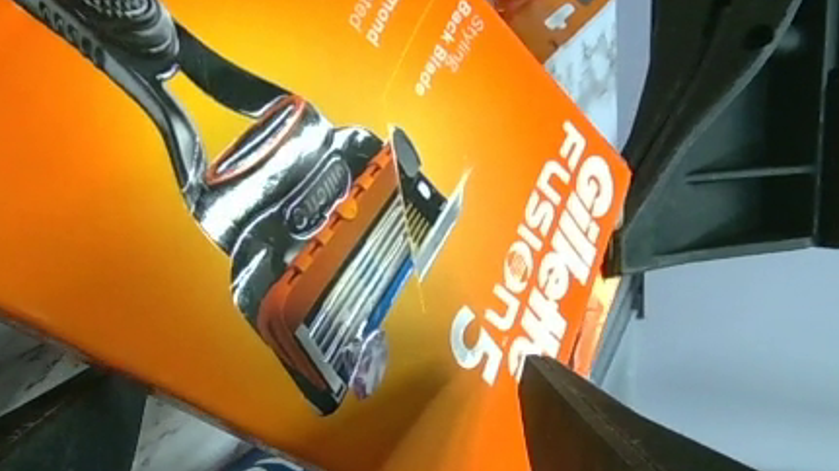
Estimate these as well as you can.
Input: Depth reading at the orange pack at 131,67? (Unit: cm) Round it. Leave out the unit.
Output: 10
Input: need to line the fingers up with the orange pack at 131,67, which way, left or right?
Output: left
